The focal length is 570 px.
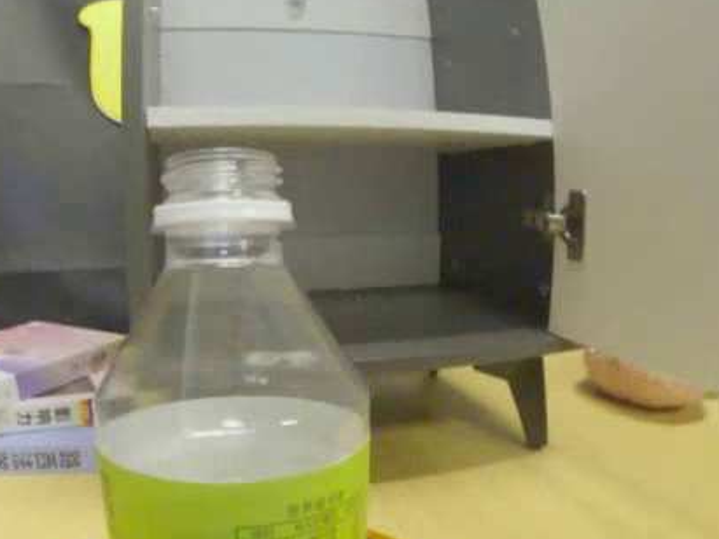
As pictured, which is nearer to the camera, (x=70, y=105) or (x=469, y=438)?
(x=469, y=438)

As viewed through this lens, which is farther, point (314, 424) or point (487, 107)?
point (487, 107)

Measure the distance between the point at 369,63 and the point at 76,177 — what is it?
1.920 feet

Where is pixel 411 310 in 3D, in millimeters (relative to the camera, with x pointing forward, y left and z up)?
(604, -58, -50)

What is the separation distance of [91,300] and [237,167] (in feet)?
3.027

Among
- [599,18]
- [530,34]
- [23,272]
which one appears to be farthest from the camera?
[23,272]

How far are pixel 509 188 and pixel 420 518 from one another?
37.5cm

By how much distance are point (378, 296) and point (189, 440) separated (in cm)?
57.7

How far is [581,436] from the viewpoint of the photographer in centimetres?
56.1

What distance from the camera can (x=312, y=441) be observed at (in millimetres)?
106

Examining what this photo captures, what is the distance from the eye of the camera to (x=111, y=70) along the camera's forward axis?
95.0 cm

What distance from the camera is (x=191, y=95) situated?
0.654m

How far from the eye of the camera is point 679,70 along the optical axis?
1.081ft

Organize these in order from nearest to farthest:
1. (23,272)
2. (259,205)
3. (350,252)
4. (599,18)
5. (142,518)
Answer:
(142,518)
(259,205)
(599,18)
(350,252)
(23,272)

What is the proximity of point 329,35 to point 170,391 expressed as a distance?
711 millimetres

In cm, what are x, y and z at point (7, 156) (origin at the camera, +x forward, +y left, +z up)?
(87.1, 64.6, 24.2)

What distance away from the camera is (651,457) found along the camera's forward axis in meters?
0.495

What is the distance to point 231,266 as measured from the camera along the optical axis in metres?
0.118

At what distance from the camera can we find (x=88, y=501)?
0.418 metres

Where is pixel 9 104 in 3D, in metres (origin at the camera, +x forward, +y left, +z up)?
(0.873, 0.655, 0.366)

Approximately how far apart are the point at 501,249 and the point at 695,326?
11.39 inches

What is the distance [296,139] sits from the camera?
19.57 inches

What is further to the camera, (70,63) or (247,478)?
(70,63)
